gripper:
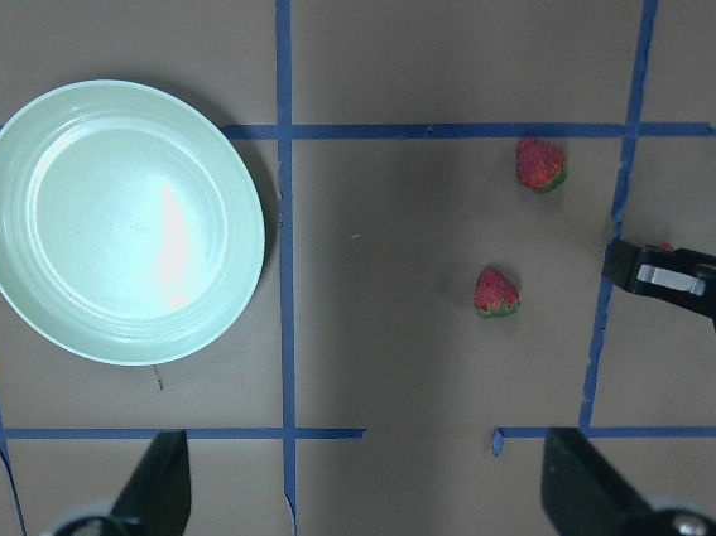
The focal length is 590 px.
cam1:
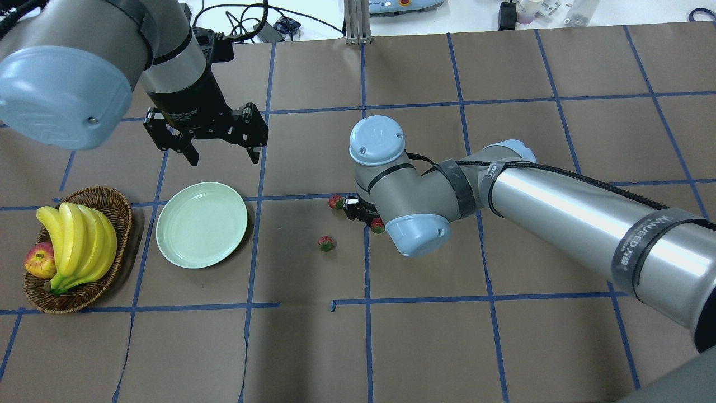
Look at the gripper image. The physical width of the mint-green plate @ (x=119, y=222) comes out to 197 mm.
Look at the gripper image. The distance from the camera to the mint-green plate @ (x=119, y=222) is 421 mm.
